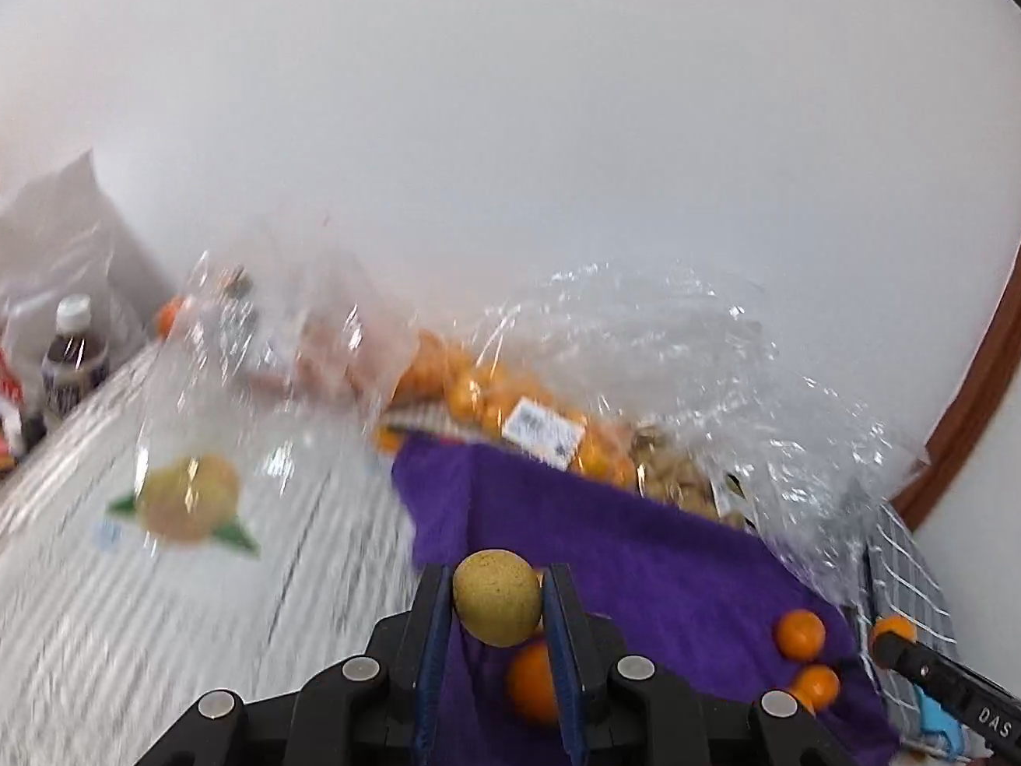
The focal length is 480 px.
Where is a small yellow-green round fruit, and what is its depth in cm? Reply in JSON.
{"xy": [497, 597], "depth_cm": 11.1}
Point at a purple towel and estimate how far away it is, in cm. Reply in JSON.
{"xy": [628, 539], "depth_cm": 33.0}
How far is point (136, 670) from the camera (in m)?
0.139
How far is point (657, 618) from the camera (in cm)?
28.5
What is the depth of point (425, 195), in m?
0.378
